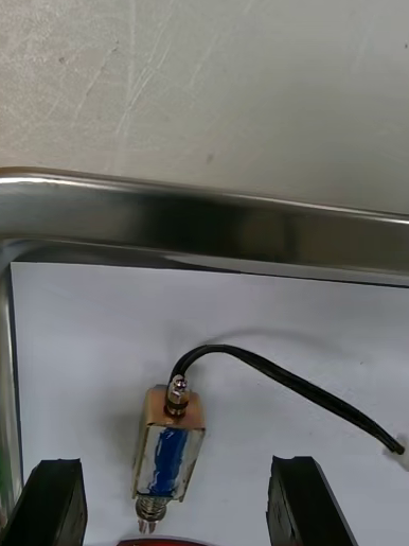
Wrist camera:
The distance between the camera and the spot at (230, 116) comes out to 4 inches.
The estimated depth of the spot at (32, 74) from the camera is 4 inches.
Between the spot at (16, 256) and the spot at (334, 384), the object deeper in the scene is the spot at (334, 384).
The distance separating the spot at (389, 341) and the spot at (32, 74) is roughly 5 inches.
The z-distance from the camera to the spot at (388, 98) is 4 inches.
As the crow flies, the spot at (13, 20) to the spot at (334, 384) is 5 inches.
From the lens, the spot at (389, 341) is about 5 inches away.
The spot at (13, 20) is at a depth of 3 inches.
